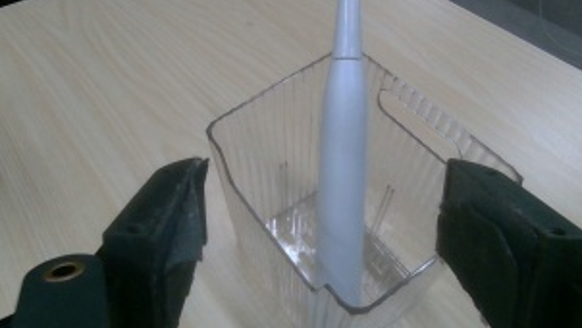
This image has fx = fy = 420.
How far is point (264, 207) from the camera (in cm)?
26.9
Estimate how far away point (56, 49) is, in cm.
40.0
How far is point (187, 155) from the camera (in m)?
0.319
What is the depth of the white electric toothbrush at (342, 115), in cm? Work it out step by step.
Physical size ≈ 2.2 cm
Opposite edges: (323, 115), (367, 117)
Apparent size = √((367 − 323)² + (117 − 115)²) = 44 px
Distance = focal length × physical size / apparent size = 420 × 2.2 / 44 = 21.0 cm
